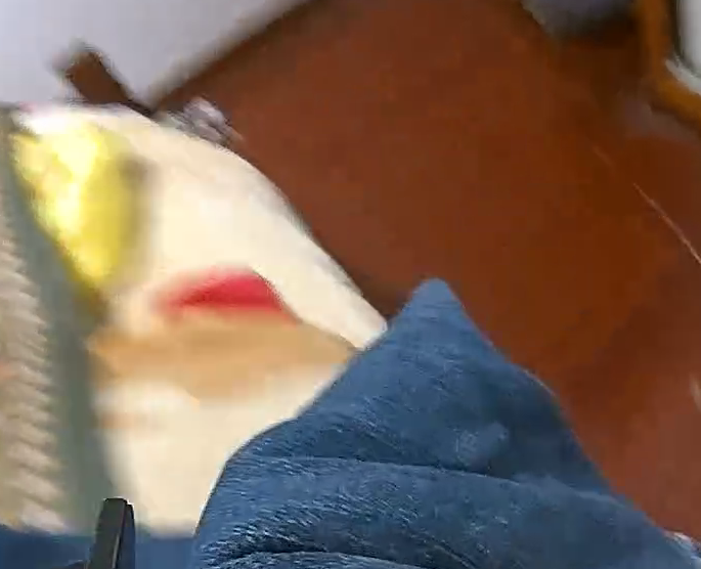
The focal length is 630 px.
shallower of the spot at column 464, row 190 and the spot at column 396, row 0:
the spot at column 464, row 190
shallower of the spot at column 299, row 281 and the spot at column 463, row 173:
the spot at column 299, row 281
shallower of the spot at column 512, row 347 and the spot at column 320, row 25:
the spot at column 512, row 347
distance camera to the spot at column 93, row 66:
32.4 inches
